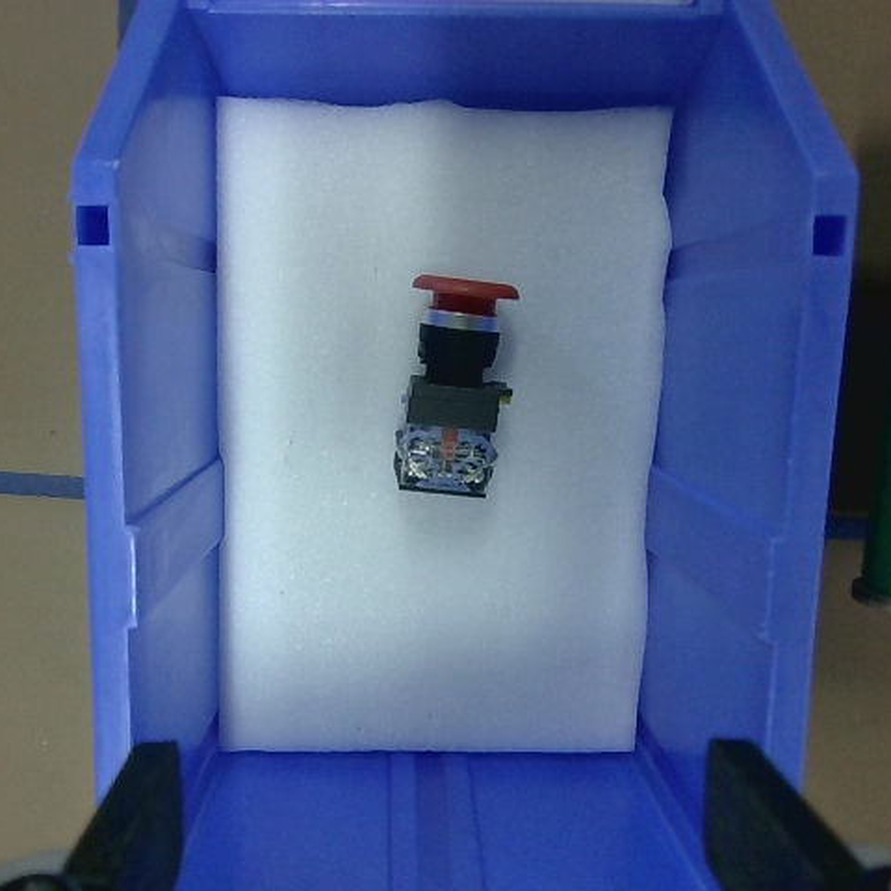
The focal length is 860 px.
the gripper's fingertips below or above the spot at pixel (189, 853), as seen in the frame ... Above.
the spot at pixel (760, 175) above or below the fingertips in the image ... Above.
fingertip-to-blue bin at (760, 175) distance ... 18.9 cm.
